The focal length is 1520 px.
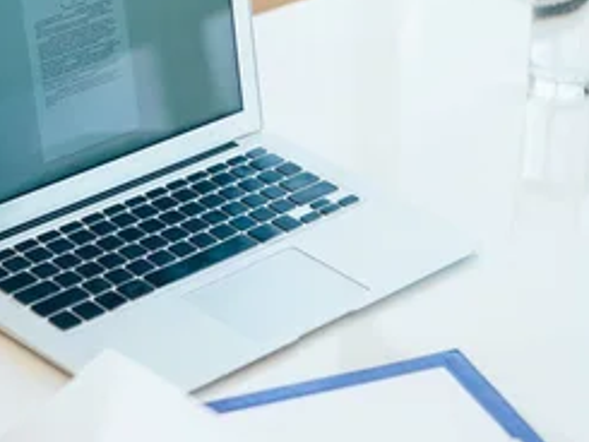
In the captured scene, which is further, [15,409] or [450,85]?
[450,85]

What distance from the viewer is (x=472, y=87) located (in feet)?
4.49

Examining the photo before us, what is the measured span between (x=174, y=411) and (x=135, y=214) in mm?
305

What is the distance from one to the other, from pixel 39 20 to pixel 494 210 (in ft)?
1.23

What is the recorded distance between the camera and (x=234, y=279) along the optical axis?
42.0 inches

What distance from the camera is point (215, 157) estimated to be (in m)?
1.20

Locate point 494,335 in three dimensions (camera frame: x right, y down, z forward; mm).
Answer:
(135, 77, 1030)

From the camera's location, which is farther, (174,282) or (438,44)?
(438,44)

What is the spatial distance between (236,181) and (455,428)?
32 centimetres

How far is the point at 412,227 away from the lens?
113cm

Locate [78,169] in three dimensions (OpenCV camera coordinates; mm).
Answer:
(-159, -38, 1123)

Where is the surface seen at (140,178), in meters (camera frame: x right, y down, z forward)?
(-0.12, -0.03, 1.16)

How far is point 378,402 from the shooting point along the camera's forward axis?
0.95 metres

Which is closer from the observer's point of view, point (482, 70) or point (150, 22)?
point (150, 22)

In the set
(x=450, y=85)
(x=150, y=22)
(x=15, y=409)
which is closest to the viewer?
(x=15, y=409)

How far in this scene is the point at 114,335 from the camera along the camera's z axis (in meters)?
1.00

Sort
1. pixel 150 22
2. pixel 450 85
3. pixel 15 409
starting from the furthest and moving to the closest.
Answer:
1. pixel 450 85
2. pixel 150 22
3. pixel 15 409

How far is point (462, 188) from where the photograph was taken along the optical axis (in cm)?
121

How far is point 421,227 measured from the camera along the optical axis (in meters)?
1.14

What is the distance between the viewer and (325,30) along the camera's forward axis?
4.81ft

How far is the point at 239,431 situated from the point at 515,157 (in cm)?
44

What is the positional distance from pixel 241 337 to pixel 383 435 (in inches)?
5.2

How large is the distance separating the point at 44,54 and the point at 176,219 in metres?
0.15
